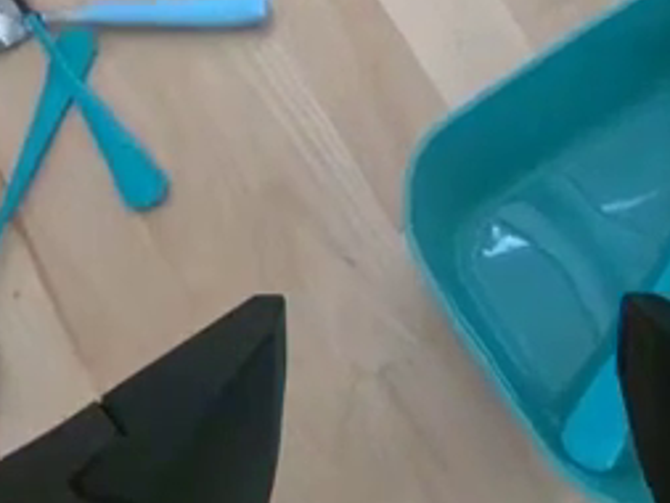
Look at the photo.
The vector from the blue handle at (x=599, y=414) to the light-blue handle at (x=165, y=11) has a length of 25.6 cm.
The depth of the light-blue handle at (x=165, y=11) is 39.3 cm.
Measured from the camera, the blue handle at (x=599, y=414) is 29.7 cm away.
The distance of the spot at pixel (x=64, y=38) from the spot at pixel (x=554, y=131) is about 22.8 cm.
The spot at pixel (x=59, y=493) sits 6.2 cm from the camera.
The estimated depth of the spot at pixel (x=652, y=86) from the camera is 35.2 cm.
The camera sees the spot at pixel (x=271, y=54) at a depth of 38.8 cm.
